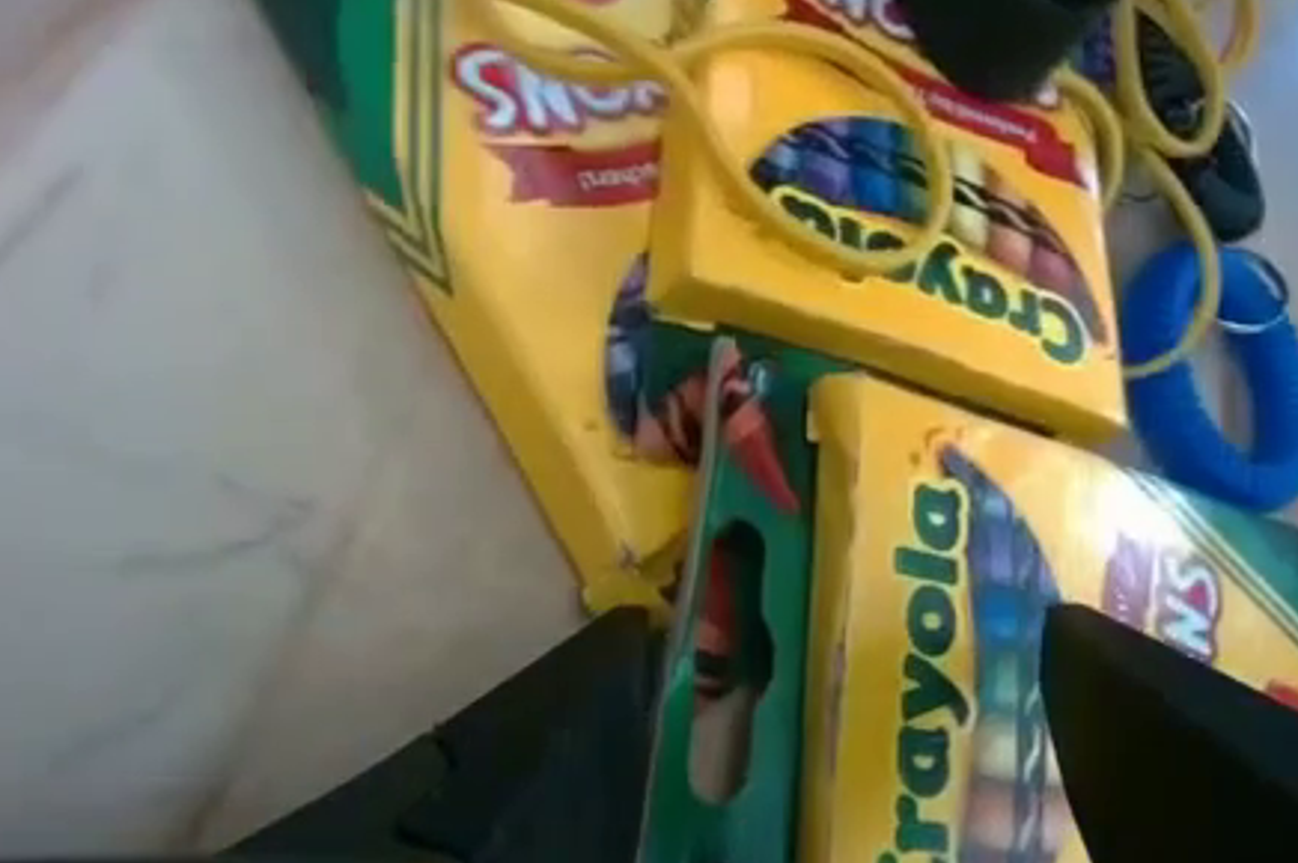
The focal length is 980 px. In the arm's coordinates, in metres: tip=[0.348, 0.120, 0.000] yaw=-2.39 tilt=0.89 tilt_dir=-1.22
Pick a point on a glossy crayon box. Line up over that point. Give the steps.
Glossy crayon box: pixel (983, 522)
Where the gripper would land: (872, 666)
Gap right in the image ≈ 0.015 m
Gap up in the image ≈ 0.019 m
Image right, in the arm's axes = (cos(yaw), sin(yaw)) = (cos(-2.39), sin(-2.39)) = (-0.731, -0.683)
Image up, in the arm's axes = (-sin(yaw), cos(yaw)) = (0.683, -0.731)
Move = gap right · image right + gap up · image up = 0.015 · (-0.731, -0.683) + 0.019 · (0.683, -0.731) = (0.002, -0.024) m
Target = tip + move = (0.348, 0.120) + (0.002, -0.024) = (0.350, 0.096) m
Distance to move = √(0.002² + (-0.024)²) = 0.024 m
Lined up to begin with (within 0.02 m)? 0.024 ≥ 0.02, so no
